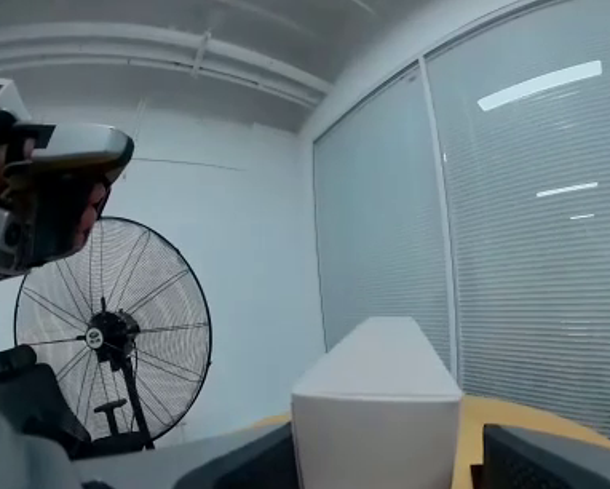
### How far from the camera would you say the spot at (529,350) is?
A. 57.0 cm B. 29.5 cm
A

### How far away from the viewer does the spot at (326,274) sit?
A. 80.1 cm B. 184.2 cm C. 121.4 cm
B

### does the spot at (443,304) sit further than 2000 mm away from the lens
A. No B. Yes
A

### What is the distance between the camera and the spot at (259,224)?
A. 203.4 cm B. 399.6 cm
A

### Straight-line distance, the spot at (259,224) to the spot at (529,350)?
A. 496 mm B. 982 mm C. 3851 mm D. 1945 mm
D

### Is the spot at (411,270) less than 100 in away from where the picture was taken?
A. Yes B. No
A

